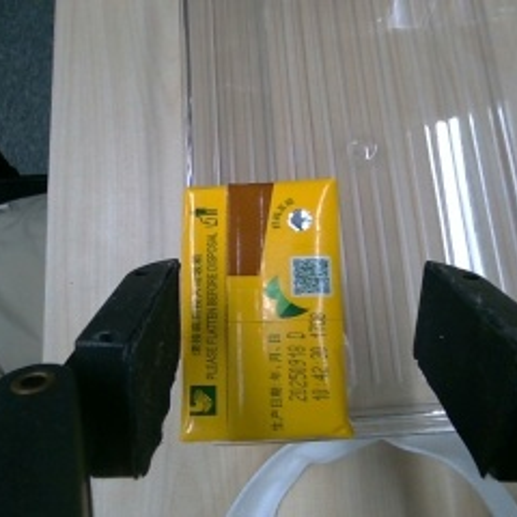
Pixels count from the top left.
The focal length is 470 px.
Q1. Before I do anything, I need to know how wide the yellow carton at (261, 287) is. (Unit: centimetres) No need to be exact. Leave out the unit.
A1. 4

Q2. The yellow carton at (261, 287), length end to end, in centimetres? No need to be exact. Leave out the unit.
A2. 6

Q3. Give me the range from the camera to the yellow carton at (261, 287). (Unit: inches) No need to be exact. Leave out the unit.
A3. 4

